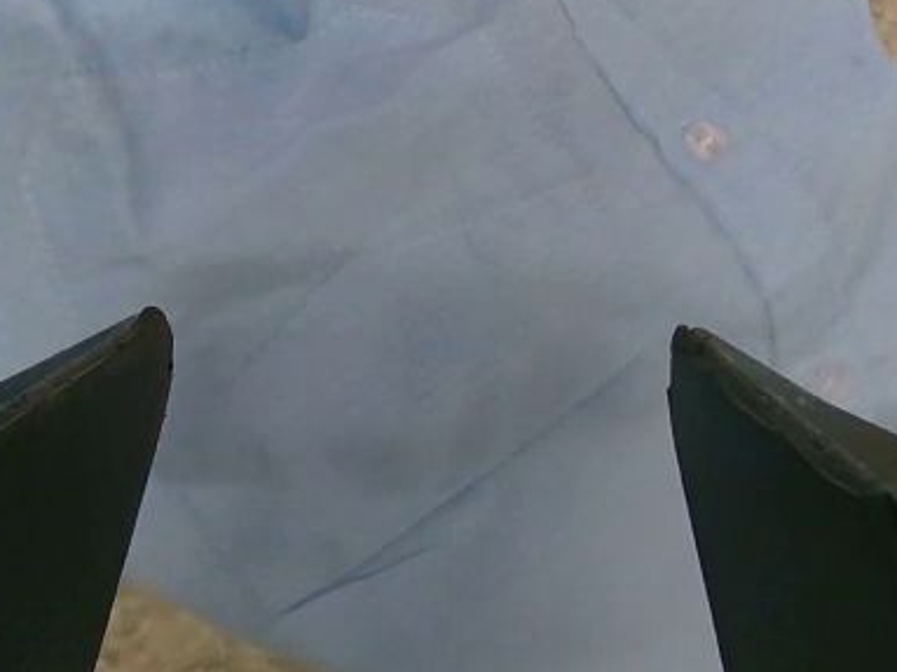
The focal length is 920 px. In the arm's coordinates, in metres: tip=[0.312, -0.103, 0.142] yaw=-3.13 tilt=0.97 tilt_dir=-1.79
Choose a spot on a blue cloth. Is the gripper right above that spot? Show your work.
Blue cloth: at (188, 15)
Going straight down, the gripper lands at: (300, 311)
Gap right in the image ≈ -0.034 m
Gap up in the image ≈ 0.081 m
Image right, in the arm's axes = (cos(yaw), sin(yaw)) = (cos(-3.13), sin(-3.13)) = (-1.000, -0.012)
Image up, in the arm's axes = (-sin(yaw), cos(yaw)) = (0.012, -1.000)
Move = gap right * image right + gap up * image up = -0.034 * (-1.000, -0.012) + 0.081 * (0.012, -1.000) = (0.035, -0.081) m
Goal = tip + move = (0.312, -0.103) + (0.035, -0.081) = (0.347, -0.184) m
Length of the move = sqrt(0.035^2 + (-0.081)^2) = 0.088 m
Lined up (within 0.02 m)? 0.088 >= 0.02, so no
